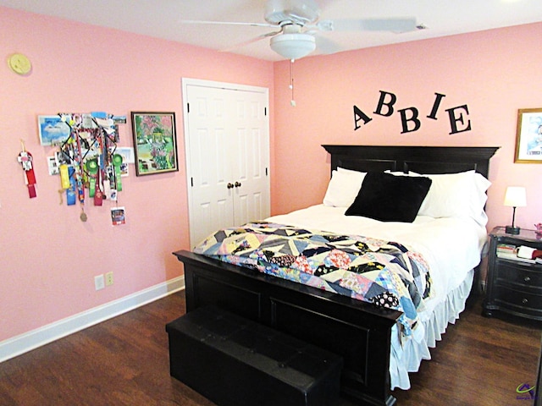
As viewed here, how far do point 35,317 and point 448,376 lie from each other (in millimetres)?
2920

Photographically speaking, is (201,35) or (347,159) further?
(347,159)

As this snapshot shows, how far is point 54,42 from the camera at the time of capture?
287 centimetres

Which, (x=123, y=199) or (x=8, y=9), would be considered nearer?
(x=8, y=9)

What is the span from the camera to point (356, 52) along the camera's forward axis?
4.18 m

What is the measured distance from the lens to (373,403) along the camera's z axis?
2.18 m

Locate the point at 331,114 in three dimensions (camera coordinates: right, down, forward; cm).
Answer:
(68, -100, 448)

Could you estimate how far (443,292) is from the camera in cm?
266

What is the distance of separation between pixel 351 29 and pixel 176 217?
2.43 metres

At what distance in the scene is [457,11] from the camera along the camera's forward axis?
2838 mm

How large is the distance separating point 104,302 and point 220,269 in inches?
52.5

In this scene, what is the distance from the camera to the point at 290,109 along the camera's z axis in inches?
190

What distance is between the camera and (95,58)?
311cm

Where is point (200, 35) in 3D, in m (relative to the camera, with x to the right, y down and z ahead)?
(-0.62, -1.46, 3.46)

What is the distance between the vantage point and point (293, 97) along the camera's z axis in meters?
4.76

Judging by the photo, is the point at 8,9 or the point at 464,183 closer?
the point at 8,9

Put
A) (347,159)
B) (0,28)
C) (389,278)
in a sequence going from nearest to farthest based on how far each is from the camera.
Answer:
(389,278) → (0,28) → (347,159)

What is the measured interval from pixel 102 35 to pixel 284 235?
2.14m

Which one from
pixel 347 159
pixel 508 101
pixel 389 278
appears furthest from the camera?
pixel 347 159

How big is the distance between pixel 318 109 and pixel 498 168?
1968mm

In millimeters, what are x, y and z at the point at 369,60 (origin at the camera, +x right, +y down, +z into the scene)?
(1021, -1476, 4105)

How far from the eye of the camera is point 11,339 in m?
2.83

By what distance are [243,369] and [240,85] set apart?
317 centimetres
